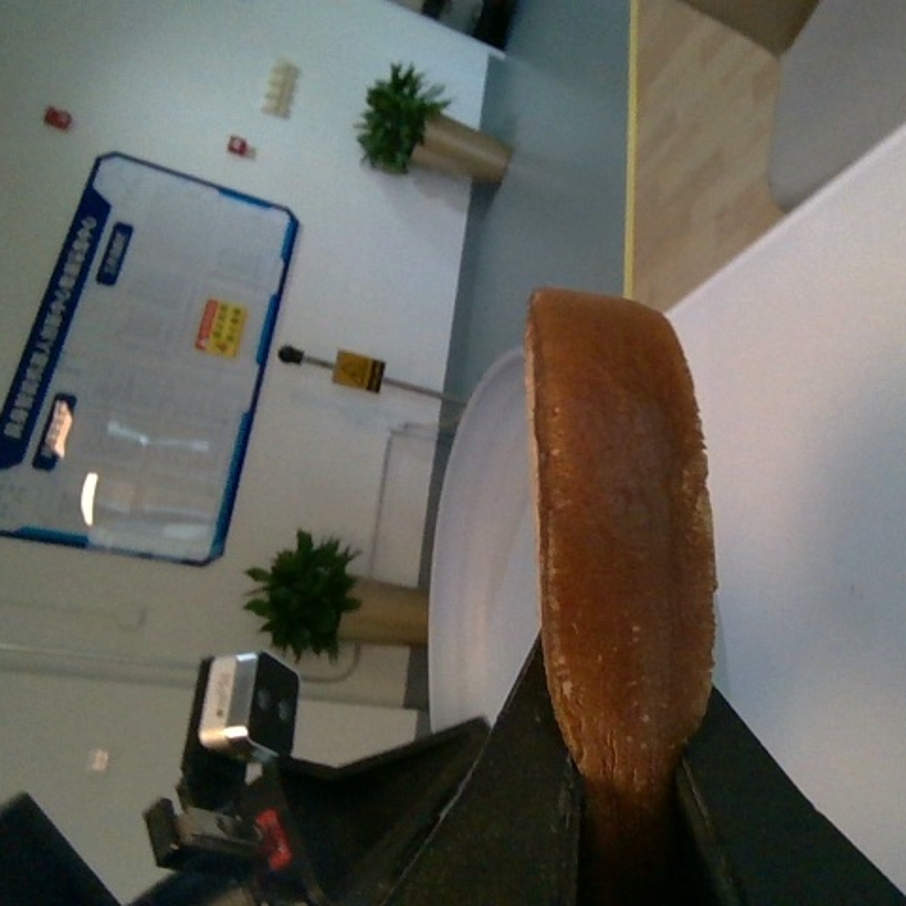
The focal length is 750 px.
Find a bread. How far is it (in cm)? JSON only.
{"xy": [620, 448], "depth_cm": 8.0}
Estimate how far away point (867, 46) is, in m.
1.09
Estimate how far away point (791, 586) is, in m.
0.59
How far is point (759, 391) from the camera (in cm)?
68.7
